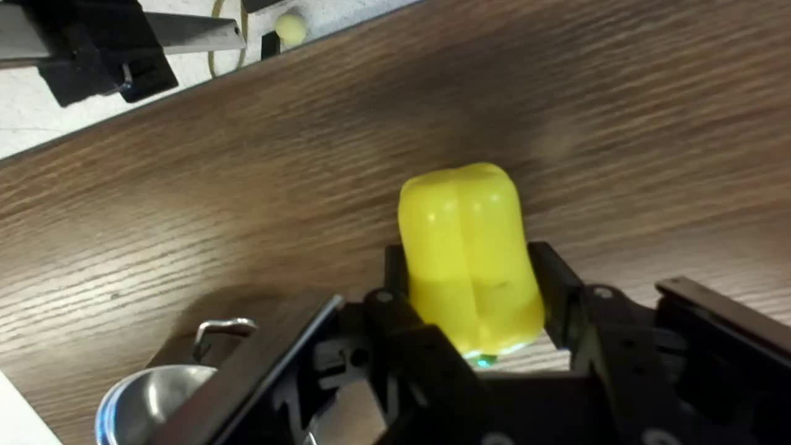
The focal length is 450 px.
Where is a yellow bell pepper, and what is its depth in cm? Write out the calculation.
Location: (463, 235)
Edges: (408, 277), (527, 250)
Apparent size = √((527 - 408)² + (277 - 250)²) = 122 px
True size ≈ 3.6 cm
Depth = focal length · true size / apparent size = 450 · 3.6 / 122 = 13.3 cm
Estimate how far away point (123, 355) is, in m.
0.22
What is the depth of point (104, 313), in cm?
21.0
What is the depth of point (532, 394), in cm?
9.1
